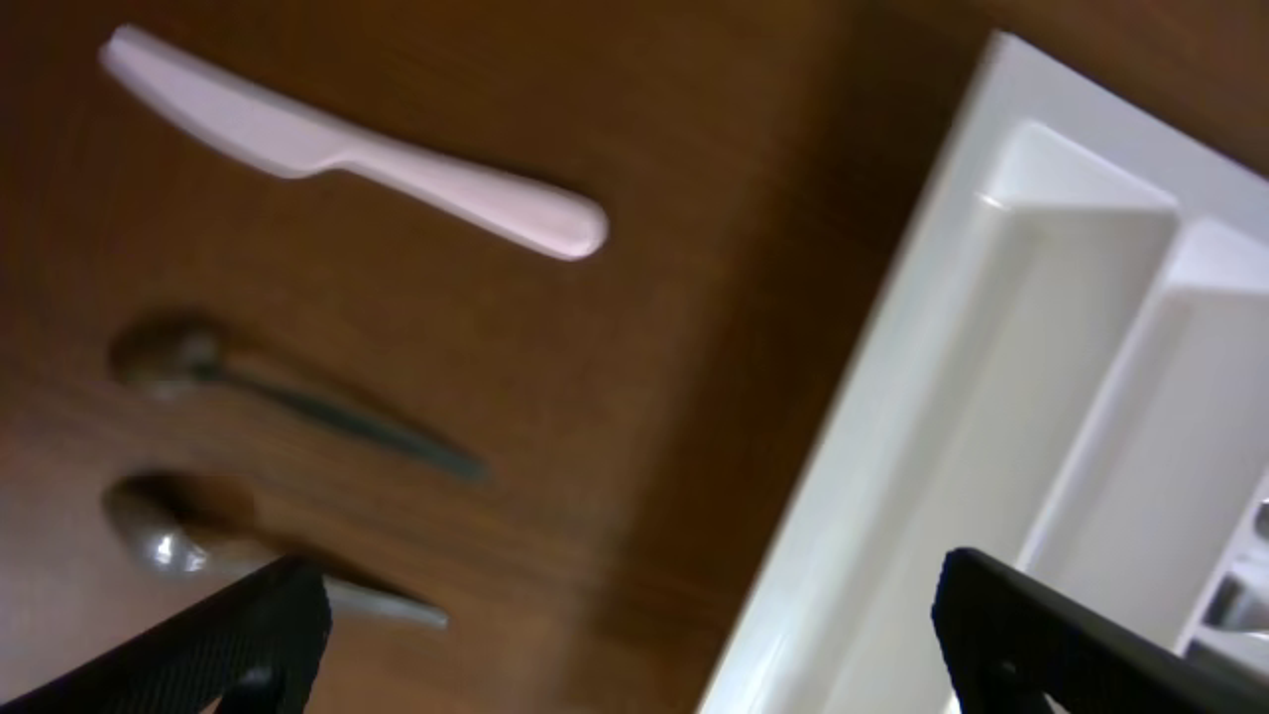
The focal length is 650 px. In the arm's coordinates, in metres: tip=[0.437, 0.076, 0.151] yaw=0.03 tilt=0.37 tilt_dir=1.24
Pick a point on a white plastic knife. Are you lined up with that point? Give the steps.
White plastic knife: at (258, 125)
Where the gripper would land: (578, 401)
Error right in the image ≈ -0.110 m
Error up in the image ≈ 0.098 m
Image right, in the arm's axes = (cos(yaw), sin(yaw)) = (cos(0.03), sin(0.03)) = (1.000, 0.030)
Image up, in the arm's axes = (-sin(yaw), cos(yaw)) = (-0.030, 1.000)
Move = error right × image right + error up × image up = -0.110 × (1.000, 0.030) + 0.098 × (-0.030, 1.000) = (-0.113, 0.095) m
New position = tip + move = (0.437, 0.076) + (-0.113, 0.095) = (0.324, 0.171) m
Length of the move = √((-0.113)² + 0.095²) = 0.148 m
Lined up (within 0.02 m)? 0.148 ≥ 0.02, so no
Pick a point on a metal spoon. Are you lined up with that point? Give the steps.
Metal spoon: at (183, 554)
Where the gripper would land: (578, 401)
Error right in the image ≈ -0.147 m
Error up in the image ≈ -0.056 m
Image right, in the arm's axes = (cos(yaw), sin(yaw)) = (cos(0.03), sin(0.03)) = (1.000, 0.030)
Image up, in the arm's axes = (-sin(yaw), cos(yaw)) = (-0.030, 1.000)
Move = error right × image right + error up × image up = -0.147 × (1.000, 0.030) + (-0.056) × (-0.030, 1.000) = (-0.145, -0.060) m
New position = tip + move = (0.437, 0.076) + (-0.145, -0.060) = (0.292, 0.016) m
Length of the move = √((-0.145)² + (-0.060)²) = 0.157 m
Lined up (within 0.02 m)? 0.157 ≥ 0.02, so no
